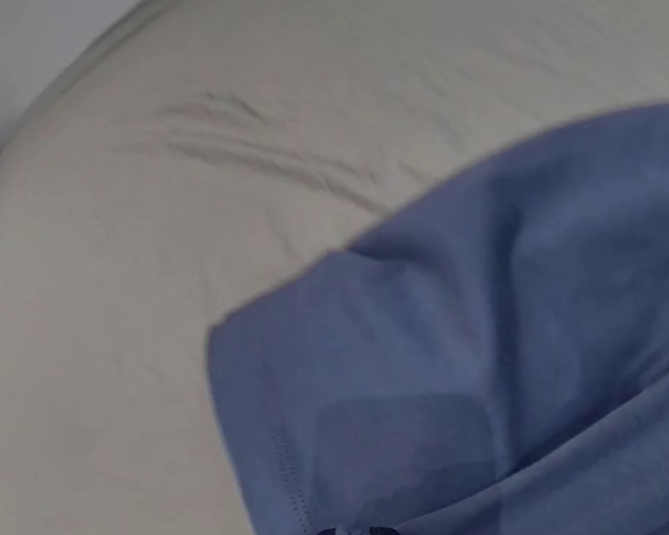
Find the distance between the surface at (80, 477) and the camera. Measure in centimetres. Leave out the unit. 18.3
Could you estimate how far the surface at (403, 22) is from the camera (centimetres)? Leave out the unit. 30.5
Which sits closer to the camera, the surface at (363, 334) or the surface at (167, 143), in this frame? surface at (363, 334)
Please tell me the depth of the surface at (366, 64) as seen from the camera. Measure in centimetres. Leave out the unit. 28.1
